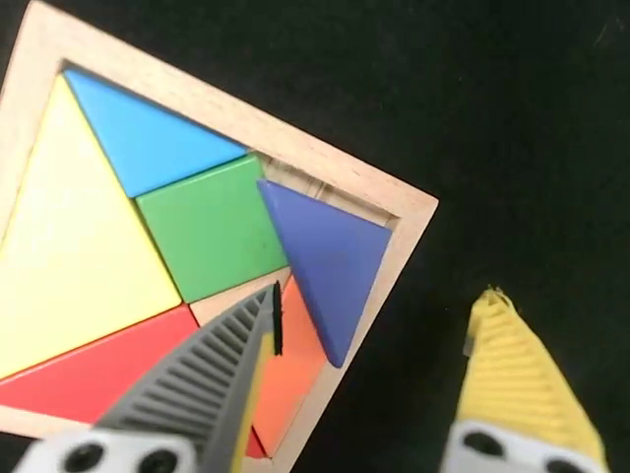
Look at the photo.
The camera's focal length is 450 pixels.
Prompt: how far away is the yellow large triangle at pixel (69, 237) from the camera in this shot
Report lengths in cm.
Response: 12.2 centimetres

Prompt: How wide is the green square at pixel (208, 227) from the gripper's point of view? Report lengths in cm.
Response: 3.3 centimetres

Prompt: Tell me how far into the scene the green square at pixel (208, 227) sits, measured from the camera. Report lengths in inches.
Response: 5.0 inches

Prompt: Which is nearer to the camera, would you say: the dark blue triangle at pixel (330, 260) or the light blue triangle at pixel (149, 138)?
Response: the light blue triangle

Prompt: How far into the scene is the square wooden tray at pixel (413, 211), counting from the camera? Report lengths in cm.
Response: 13.8 centimetres

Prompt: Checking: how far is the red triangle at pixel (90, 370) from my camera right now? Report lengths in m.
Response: 0.135 metres

